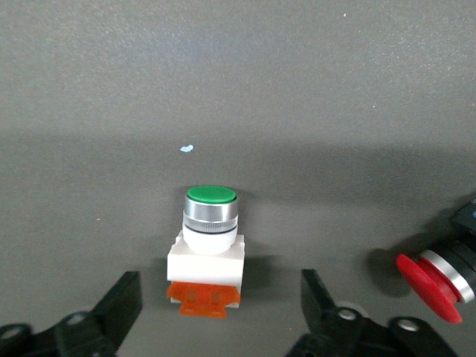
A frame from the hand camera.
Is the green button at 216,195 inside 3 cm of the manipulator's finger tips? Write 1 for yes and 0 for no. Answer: 0
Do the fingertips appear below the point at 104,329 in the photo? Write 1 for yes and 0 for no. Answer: 0
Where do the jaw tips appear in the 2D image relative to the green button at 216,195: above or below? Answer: below
